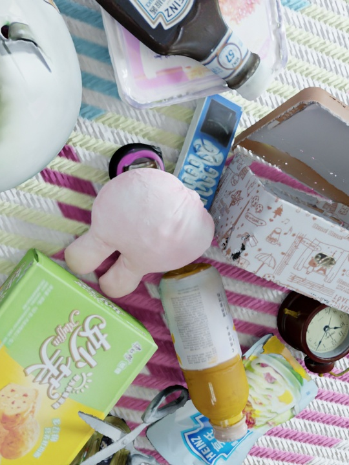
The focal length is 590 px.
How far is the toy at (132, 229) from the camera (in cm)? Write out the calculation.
Edges: (182, 182), (100, 289)
Real span across the line of sight ≈ 13.4 cm
Span in the image = √((182 - 100)² + (289 - 182)²) = 135 px
Depth = focal length · real span / span in the image = 590 · 13.4 / 135 = 58.6 cm
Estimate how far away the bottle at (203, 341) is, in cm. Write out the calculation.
Edges: (184, 266), (232, 440)
Real span across the line of sight ≈ 19.3 cm
Span in the image = √((232 - 184)² + (440 - 266)²) = 180 px
Depth = focal length · real span / span in the image = 590 · 19.3 / 180 = 63.3 cm
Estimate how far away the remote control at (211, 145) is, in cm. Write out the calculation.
Edges: (223, 97), (191, 189)
Real span across the line of sight ≈ 10.1 cm
Span in the image = √((223 - 191)² + (189 - 97)²) = 97 px
Depth = focal length · real span / span in the image = 590 · 10.1 / 97 = 61.4 cm
